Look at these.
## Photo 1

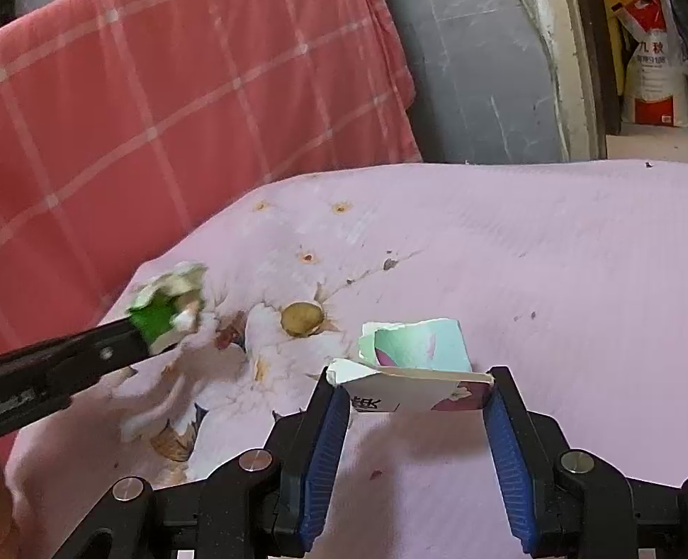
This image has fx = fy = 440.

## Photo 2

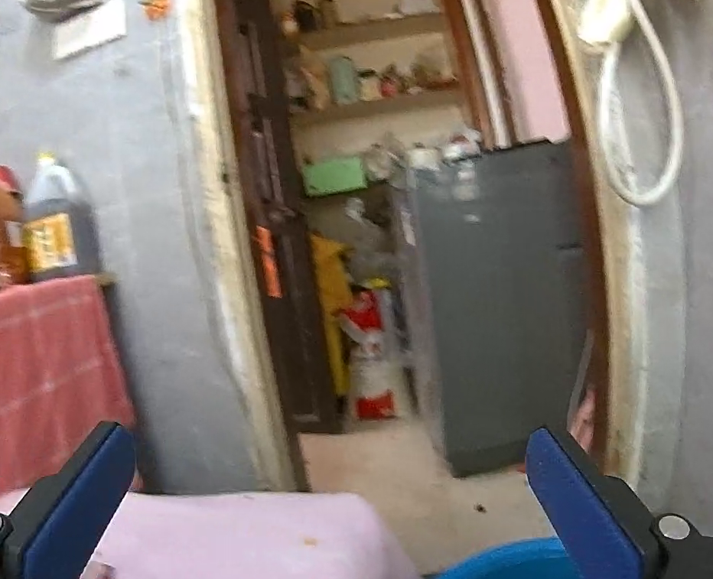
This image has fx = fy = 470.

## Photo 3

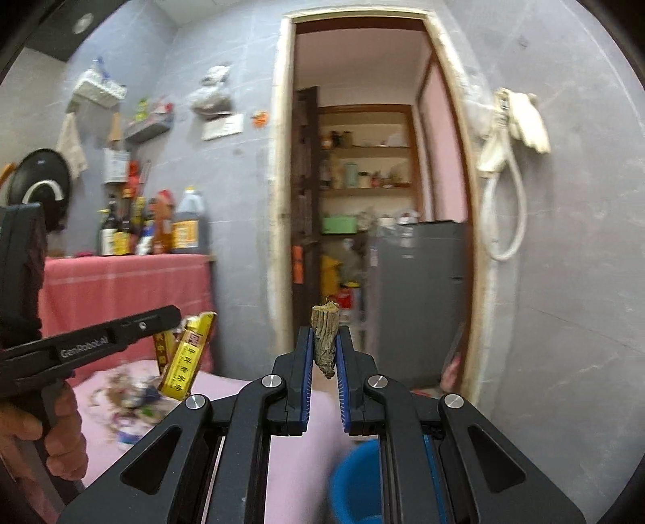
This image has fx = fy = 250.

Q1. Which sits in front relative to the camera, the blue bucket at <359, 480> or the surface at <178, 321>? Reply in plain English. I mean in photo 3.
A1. Of the blue bucket at <359, 480> and the surface at <178, 321>, the one in front from the camera's view is the surface at <178, 321>.

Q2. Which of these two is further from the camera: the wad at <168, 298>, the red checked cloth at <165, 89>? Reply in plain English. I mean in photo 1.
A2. Looking at the wad at <168, 298> and the red checked cloth at <165, 89>, the one further back is the red checked cloth.

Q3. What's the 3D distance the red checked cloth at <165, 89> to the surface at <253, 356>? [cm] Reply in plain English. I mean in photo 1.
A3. The red checked cloth at <165, 89> and the surface at <253, 356> are 26.1 centimetres apart.

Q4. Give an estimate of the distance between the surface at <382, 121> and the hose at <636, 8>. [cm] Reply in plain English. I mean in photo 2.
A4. In the real scene, the surface at <382, 121> and the hose at <636, 8> are separated by 155.2 centimetres, point to point.

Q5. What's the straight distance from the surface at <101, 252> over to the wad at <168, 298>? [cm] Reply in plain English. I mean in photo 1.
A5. The real-world distance between the surface at <101, 252> and the wad at <168, 298> is approximately 20.2 centimetres.

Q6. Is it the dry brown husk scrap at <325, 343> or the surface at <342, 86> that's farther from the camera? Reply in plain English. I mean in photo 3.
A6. Given the dry brown husk scrap at <325, 343> and the surface at <342, 86>, the farther one from the lens is the surface at <342, 86>.

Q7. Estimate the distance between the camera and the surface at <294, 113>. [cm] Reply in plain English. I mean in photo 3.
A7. The surface at <294, 113> is at a depth of 90.6 centimetres.

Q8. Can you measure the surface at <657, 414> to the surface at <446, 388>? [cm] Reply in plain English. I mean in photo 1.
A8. Measured point to point, the surface at <657, 414> and the surface at <446, 388> are 7.0 centimetres apart.

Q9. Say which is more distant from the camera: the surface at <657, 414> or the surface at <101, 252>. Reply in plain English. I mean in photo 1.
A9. Given the surface at <657, 414> and the surface at <101, 252>, the farther one from the lens is the surface at <101, 252>.

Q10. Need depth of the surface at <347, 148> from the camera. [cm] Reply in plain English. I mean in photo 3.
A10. The picture puts the surface at <347, 148> at a depth of 196.9 centimetres.

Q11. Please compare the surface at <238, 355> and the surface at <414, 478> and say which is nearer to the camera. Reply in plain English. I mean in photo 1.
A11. Of the surface at <414, 478> and the surface at <238, 355>, the one nearer the lens is the surface at <414, 478>.

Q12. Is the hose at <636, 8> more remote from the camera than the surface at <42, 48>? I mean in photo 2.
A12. no

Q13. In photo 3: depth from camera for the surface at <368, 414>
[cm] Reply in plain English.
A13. Measured from the camera, the surface at <368, 414> is 6.7 centimetres away.

